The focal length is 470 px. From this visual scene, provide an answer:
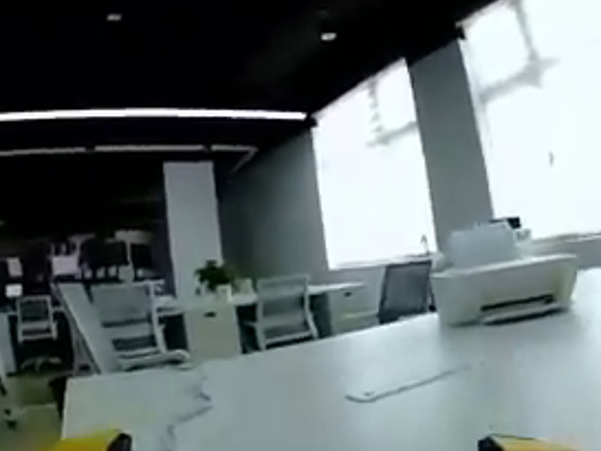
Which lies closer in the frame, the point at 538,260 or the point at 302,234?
the point at 538,260

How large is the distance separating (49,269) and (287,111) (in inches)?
128.05

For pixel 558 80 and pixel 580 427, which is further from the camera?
pixel 558 80

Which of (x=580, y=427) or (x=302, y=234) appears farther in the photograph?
(x=302, y=234)

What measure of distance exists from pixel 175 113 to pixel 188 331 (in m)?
2.124

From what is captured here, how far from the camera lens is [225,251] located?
20.973 ft

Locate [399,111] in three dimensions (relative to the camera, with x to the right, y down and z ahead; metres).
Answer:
(0.897, -1.035, 4.047)

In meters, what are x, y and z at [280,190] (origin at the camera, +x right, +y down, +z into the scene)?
(-0.242, -0.433, 5.698)

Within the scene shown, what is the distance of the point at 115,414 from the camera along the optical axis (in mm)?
699

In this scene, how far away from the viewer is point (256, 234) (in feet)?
19.765

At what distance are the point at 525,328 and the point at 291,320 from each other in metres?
2.646

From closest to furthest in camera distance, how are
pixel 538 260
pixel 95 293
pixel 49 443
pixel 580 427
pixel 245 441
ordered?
pixel 580 427 → pixel 245 441 → pixel 538 260 → pixel 49 443 → pixel 95 293

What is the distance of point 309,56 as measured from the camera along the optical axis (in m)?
3.850

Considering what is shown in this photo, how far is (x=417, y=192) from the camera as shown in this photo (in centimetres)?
391.8

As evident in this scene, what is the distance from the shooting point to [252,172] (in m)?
6.047

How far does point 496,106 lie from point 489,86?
166 mm

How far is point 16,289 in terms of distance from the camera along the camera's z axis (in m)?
4.536

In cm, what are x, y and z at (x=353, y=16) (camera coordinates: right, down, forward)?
(41.2, -162.2, 333.0)

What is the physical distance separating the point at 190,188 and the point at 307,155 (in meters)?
1.571

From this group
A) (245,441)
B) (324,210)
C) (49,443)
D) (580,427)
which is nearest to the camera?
(580,427)

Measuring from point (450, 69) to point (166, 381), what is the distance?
10.789 ft

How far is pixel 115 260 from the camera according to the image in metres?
5.224

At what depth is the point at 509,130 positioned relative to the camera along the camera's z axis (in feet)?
10.057
